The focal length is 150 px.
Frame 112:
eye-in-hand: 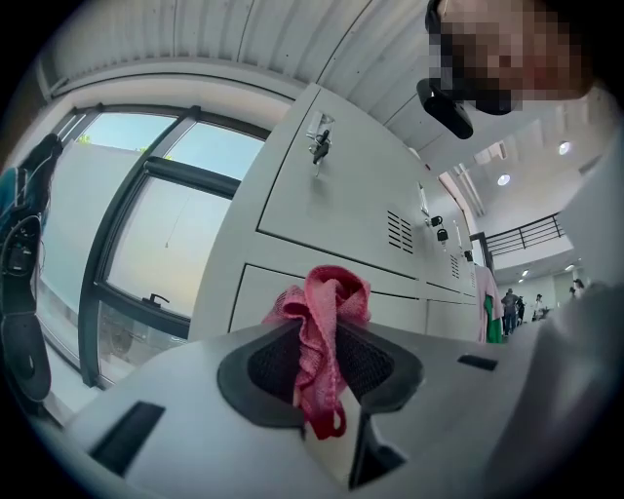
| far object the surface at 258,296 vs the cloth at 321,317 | surface at 258,296 |
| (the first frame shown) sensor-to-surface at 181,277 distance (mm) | 588 |
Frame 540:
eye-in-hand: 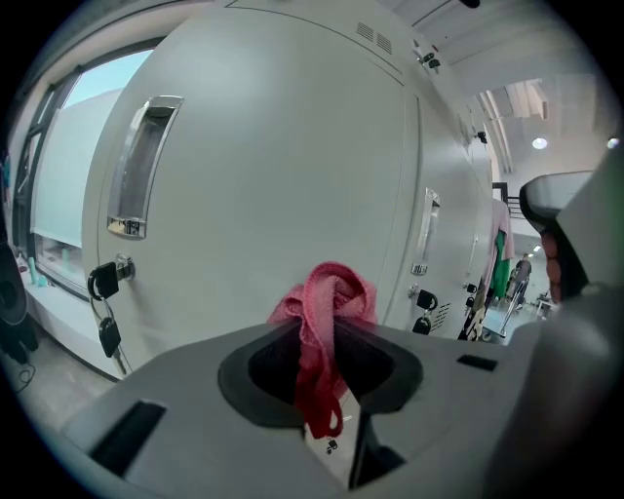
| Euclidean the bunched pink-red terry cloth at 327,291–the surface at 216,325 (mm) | 91 |
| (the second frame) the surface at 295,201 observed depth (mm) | 101 |
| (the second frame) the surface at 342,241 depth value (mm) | 121 |
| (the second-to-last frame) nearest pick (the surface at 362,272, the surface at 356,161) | surface at 362,272 |
